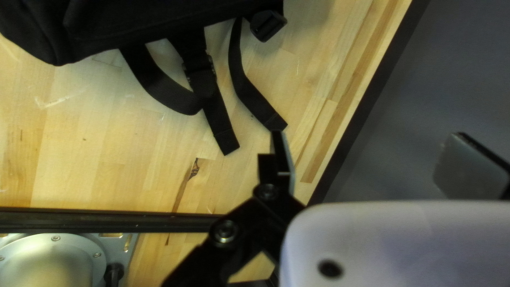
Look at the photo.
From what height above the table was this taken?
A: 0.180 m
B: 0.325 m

B

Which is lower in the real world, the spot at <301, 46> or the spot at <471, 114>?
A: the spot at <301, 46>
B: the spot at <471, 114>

A

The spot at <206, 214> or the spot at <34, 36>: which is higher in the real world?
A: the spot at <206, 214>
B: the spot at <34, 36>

B

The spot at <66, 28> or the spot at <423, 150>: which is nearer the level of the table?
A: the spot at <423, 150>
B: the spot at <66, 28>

A

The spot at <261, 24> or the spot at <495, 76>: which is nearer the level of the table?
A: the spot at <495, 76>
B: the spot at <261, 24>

B

